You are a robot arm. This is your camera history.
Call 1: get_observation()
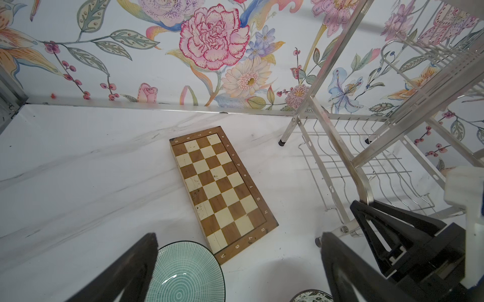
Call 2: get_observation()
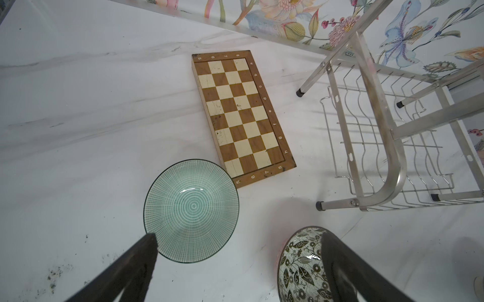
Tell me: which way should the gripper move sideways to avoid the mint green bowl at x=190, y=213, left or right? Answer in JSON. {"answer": "right"}
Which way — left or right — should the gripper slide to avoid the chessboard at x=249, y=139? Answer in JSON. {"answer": "left"}
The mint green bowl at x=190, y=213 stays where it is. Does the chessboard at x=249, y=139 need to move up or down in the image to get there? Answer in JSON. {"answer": "down"}
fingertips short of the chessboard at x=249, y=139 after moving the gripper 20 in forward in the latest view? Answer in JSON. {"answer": false}
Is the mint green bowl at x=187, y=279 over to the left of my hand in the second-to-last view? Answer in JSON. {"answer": true}
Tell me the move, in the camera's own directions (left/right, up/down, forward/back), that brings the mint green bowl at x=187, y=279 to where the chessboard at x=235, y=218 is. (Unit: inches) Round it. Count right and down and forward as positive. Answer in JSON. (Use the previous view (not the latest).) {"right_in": 3, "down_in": -3, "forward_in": 2}
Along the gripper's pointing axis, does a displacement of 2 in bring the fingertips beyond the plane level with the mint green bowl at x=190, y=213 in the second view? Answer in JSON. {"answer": false}
